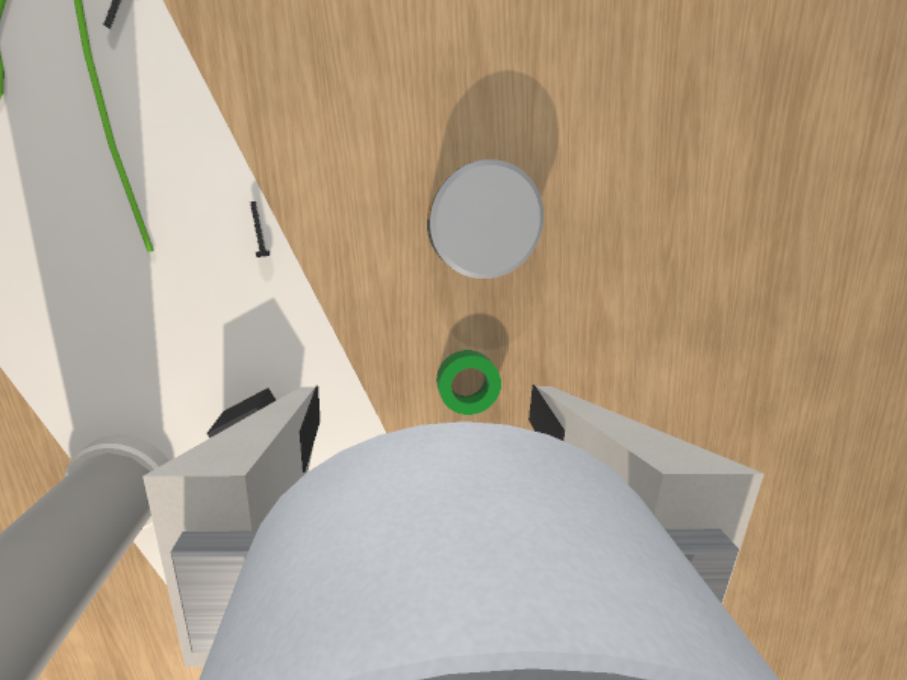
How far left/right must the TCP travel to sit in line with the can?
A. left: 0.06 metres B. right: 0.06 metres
B
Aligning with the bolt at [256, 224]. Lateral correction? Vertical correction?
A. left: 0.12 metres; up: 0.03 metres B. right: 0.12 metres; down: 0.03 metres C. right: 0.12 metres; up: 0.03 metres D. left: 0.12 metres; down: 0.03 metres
A
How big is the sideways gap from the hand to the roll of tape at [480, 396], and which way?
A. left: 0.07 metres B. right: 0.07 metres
B
